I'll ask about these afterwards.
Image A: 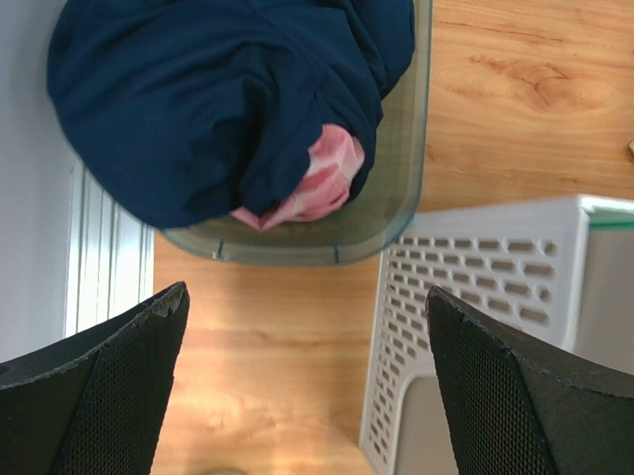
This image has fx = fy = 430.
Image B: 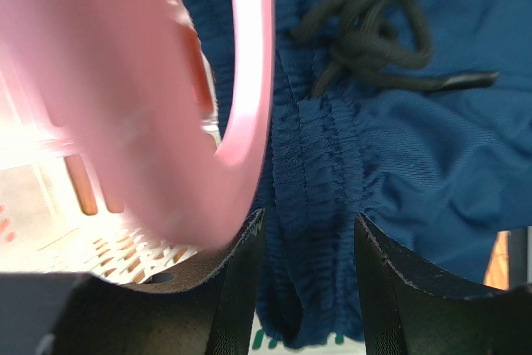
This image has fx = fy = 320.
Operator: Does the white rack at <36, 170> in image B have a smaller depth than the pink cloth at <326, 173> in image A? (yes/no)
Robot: yes
